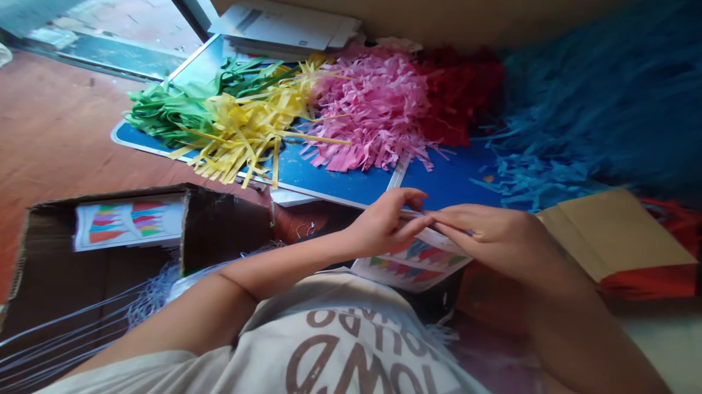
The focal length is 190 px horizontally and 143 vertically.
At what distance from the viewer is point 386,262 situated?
31.4cm

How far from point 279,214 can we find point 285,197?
0.117 metres

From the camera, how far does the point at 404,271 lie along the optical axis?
0.313 metres

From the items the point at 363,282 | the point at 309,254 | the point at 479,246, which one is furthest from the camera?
the point at 363,282

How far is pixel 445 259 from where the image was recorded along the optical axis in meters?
0.260

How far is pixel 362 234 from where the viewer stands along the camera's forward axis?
0.216m

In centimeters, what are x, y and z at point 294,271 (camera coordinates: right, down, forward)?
(-7.4, 13.0, 25.1)

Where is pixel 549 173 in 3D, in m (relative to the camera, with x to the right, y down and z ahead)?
(0.403, -0.063, 0.371)

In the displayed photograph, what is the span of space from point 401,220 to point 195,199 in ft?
1.605

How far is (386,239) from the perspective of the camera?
0.695 ft

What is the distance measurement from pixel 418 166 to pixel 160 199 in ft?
2.010

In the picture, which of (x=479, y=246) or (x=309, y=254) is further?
(x=309, y=254)

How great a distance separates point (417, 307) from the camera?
1.194 ft

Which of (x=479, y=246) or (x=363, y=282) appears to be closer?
(x=479, y=246)

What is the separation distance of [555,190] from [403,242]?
378 millimetres

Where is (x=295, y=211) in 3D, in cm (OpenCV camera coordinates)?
(-26.0, 8.7, 88.3)

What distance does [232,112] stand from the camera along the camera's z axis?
1.167 ft

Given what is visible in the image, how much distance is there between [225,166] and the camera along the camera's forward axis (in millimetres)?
366

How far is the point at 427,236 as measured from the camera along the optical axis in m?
0.232

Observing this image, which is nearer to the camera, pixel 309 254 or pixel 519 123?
pixel 309 254

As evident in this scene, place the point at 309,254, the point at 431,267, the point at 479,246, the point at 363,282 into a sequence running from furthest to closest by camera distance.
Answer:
the point at 363,282, the point at 431,267, the point at 309,254, the point at 479,246

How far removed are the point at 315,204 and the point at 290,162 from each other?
1.742ft

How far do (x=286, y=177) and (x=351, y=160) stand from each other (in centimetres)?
13.6
